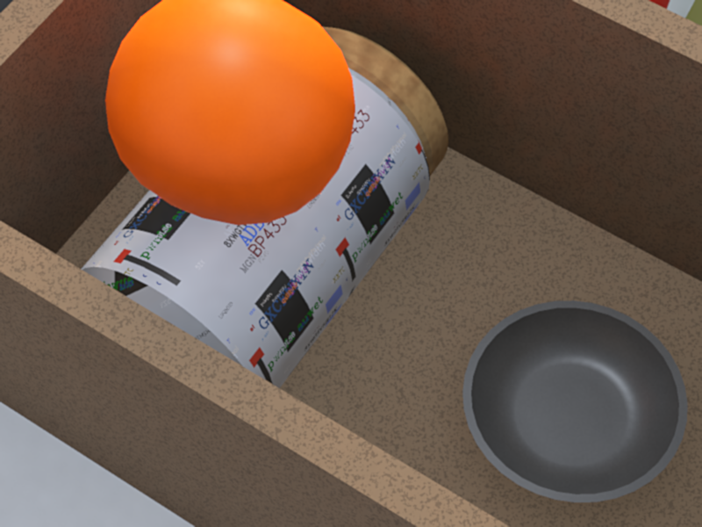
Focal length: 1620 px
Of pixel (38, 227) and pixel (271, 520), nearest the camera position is pixel (271, 520).
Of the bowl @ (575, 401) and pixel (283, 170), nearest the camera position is pixel (283, 170).
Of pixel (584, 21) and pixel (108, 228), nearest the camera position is pixel (584, 21).
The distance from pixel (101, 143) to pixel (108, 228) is 4 cm.
